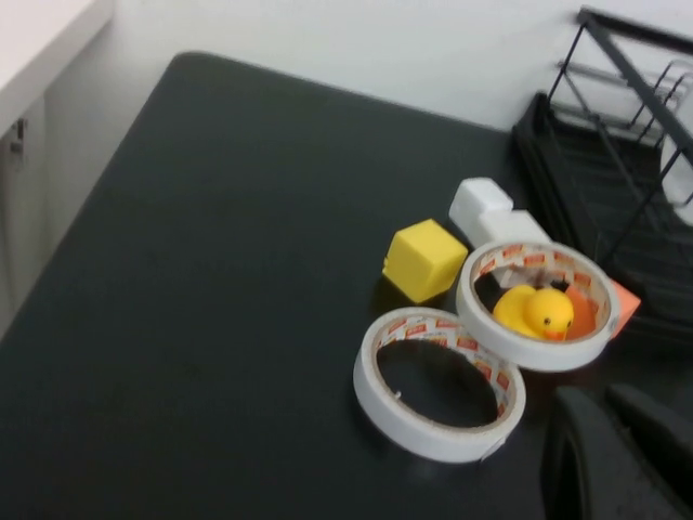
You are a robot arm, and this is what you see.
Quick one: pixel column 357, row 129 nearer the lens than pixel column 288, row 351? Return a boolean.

false

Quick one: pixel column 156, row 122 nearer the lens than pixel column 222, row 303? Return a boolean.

false

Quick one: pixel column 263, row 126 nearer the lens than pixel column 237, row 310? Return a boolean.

false

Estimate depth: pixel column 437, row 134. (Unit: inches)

24.8 inches

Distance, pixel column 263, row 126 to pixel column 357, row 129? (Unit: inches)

3.6 inches

